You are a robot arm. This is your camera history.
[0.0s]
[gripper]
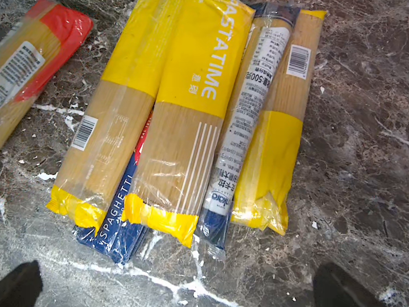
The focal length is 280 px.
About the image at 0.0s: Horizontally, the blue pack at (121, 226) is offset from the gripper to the left.
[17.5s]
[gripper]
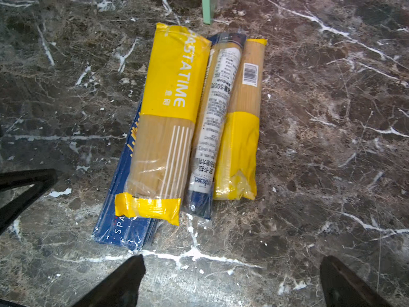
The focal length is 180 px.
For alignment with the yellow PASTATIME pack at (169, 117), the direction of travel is left.
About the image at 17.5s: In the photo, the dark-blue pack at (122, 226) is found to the left of the gripper.
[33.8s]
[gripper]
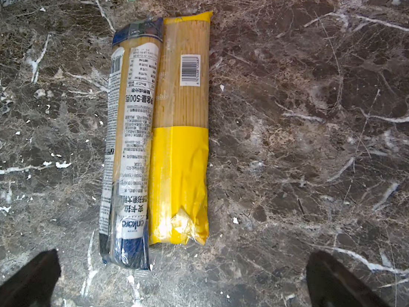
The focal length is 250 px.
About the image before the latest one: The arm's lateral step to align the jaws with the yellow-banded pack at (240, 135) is 0.017 m right.
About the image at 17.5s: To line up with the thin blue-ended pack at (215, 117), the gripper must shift left.
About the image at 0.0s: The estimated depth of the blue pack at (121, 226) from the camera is 0.299 m.
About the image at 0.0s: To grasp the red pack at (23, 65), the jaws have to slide left.
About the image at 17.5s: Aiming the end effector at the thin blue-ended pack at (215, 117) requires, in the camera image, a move up.
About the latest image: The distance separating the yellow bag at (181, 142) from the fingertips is 0.197 m.
